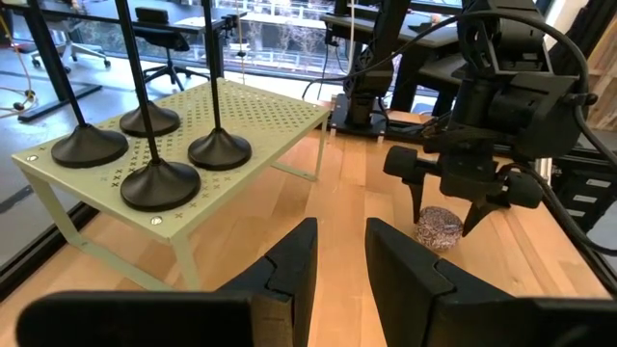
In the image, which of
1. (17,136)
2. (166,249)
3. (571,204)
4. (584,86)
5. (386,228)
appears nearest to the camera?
(386,228)

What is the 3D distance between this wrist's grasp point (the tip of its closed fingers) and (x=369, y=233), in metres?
0.015

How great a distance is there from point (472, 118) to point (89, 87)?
349.7 cm

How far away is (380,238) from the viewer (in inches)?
3.44

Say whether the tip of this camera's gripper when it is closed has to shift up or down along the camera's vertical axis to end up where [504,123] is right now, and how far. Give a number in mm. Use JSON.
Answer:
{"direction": "up", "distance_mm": 75}

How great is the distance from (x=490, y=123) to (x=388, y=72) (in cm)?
30.9

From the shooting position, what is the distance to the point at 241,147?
1.134 ft

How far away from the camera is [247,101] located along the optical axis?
0.485 meters

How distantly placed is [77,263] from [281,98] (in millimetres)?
355

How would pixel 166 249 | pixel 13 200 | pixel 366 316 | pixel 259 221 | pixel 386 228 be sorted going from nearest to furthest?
pixel 386 228
pixel 366 316
pixel 166 249
pixel 259 221
pixel 13 200

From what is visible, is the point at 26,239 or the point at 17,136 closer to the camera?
the point at 26,239

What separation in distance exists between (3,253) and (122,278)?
153.2 centimetres

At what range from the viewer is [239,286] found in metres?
0.061

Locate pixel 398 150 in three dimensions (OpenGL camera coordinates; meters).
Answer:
(0.120, 0.036, -0.429)

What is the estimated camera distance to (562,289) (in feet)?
1.368

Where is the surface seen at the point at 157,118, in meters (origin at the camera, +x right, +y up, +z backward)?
(-0.189, 0.072, -0.381)

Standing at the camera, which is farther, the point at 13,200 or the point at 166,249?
the point at 13,200

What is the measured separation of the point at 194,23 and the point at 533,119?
1935 mm

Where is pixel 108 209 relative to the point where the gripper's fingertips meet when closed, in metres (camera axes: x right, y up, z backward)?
(-0.189, -0.010, -0.163)

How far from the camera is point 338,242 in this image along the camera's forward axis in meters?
0.449

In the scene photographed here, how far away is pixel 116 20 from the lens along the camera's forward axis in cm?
176.8

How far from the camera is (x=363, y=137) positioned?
717 millimetres

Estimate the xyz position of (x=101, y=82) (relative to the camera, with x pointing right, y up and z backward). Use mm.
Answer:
(-2062, 928, -3038)

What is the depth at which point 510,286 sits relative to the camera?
0.411 metres

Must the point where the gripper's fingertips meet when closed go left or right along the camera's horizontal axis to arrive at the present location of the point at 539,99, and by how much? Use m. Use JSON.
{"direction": "right", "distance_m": 0.209}

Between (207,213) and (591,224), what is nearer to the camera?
(207,213)

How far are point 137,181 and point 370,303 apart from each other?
0.941ft
